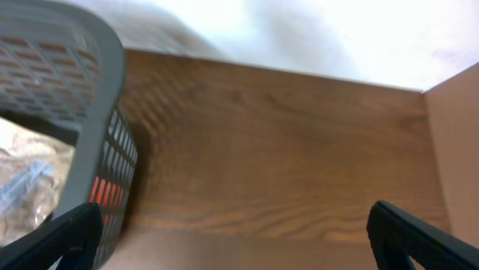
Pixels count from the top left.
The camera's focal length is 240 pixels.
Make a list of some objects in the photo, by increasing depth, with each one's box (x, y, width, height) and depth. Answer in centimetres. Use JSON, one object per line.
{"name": "gray plastic basket", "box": [0, 0, 137, 268], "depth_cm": 26.9}
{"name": "clear plastic package", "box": [0, 118, 75, 128], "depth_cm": 35.9}

